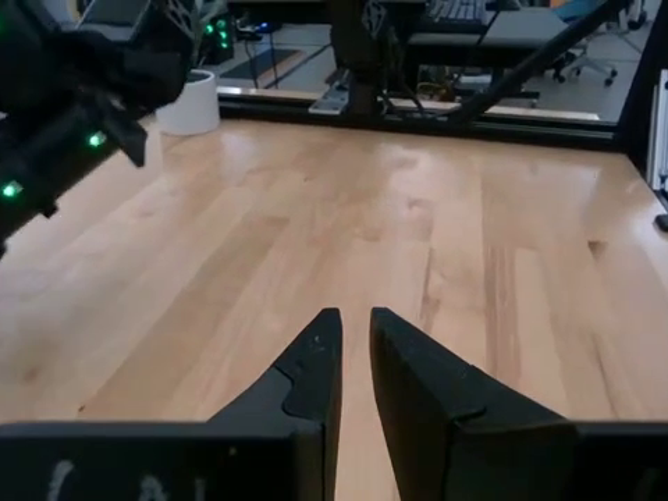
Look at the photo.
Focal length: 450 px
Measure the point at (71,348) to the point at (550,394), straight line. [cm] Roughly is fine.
It's about 32 centimetres.
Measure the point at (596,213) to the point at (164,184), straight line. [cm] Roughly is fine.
It's about 48 centimetres.
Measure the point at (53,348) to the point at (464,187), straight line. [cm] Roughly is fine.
It's about 44 centimetres.
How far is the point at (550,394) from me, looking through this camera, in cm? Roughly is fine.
The camera is 29 centimetres from the point at (550,394).
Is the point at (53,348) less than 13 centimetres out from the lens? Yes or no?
No.
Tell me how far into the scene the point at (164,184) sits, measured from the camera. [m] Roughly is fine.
Depth: 0.53 metres.
